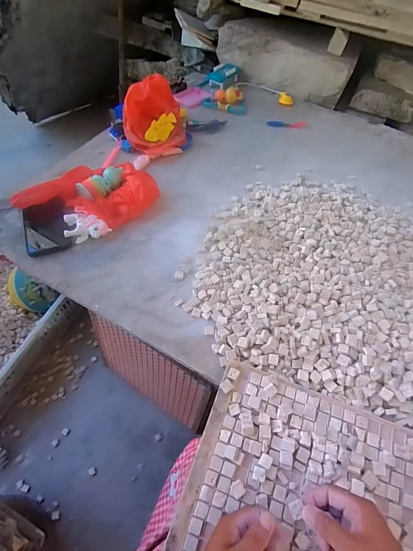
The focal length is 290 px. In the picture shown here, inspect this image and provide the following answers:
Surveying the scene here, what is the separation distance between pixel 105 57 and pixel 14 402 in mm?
1417

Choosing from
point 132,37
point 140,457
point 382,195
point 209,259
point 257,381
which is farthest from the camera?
point 132,37

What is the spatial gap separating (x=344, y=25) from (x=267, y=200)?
0.67 meters

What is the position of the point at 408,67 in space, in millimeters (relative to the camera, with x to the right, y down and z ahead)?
(644, -663, 931)

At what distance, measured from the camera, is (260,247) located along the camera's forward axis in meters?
0.59

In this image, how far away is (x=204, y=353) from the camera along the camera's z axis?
0.47 metres

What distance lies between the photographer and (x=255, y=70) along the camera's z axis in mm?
1021

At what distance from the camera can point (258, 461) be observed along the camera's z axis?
384 millimetres

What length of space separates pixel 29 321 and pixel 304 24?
4.257 ft

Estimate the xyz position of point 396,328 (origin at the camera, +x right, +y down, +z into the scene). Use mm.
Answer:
(303, 85, 465)

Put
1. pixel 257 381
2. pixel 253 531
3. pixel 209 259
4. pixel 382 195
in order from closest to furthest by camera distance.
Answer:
1. pixel 253 531
2. pixel 257 381
3. pixel 209 259
4. pixel 382 195

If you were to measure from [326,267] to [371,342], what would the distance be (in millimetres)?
151

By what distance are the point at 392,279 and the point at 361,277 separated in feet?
0.18

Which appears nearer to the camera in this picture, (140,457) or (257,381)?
(257,381)

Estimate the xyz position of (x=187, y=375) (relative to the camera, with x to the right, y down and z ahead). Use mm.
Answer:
(-42, 216, 631)

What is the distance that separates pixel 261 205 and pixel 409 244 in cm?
31.3

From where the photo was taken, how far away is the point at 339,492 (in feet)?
1.03

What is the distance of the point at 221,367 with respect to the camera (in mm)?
463

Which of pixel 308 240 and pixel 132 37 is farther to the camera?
pixel 132 37

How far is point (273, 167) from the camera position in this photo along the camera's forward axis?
0.76m

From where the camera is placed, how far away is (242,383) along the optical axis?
436 millimetres

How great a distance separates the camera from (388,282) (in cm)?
52.0
